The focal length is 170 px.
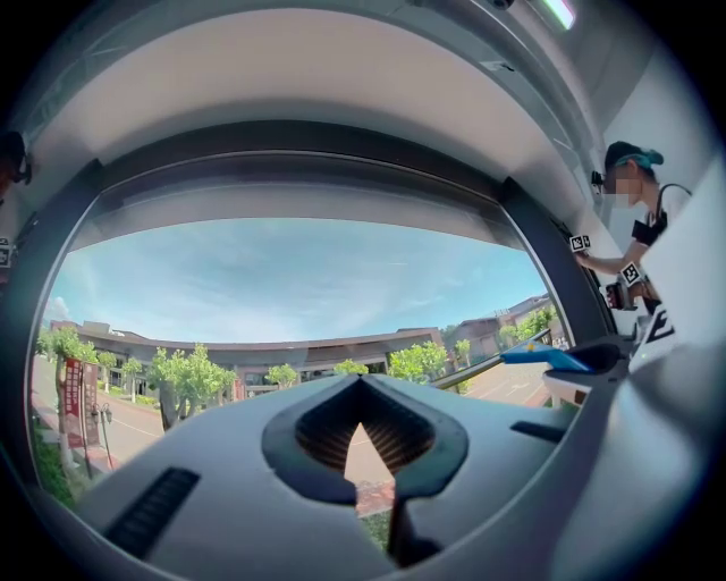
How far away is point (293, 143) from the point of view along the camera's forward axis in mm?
351

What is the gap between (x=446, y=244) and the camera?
1.835 ft

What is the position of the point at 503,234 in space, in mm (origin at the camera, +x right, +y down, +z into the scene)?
(628, -252, 602)

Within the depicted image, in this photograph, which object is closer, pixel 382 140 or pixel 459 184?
pixel 382 140

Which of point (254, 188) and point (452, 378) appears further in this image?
point (254, 188)

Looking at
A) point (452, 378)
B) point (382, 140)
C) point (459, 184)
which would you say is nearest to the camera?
point (452, 378)

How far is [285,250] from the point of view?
0.46 m

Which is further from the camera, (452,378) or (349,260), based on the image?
(349,260)

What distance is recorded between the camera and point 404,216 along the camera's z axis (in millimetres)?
557

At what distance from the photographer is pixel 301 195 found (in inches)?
19.87

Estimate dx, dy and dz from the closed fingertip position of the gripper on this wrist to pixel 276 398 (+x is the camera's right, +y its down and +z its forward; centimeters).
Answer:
(-4.9, -0.1, -4.0)

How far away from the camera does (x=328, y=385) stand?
88mm

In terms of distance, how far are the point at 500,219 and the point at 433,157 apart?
42.9 cm

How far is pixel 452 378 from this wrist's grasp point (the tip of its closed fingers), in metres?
0.10

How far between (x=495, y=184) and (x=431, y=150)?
1.159 feet

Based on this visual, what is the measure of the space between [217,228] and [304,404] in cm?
62.3

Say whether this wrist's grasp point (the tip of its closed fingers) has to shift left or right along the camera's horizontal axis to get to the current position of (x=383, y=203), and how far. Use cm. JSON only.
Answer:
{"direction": "right", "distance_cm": 7.4}

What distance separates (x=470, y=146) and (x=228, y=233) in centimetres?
84.6

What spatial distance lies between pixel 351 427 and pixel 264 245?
0.51m

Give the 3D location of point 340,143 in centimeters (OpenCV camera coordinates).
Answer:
(-5.4, -40.7, 38.0)

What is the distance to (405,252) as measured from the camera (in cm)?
52.4

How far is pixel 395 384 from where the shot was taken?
0.09 metres

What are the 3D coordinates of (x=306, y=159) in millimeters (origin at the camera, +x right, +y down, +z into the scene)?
(-150, -367, 392)

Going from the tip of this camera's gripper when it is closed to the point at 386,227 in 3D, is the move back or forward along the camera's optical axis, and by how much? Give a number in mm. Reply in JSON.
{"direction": "forward", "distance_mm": 422}

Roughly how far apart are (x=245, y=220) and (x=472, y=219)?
2.819 feet

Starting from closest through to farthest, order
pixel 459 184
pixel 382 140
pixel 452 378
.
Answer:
pixel 452 378, pixel 382 140, pixel 459 184

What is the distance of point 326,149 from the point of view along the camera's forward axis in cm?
37.9
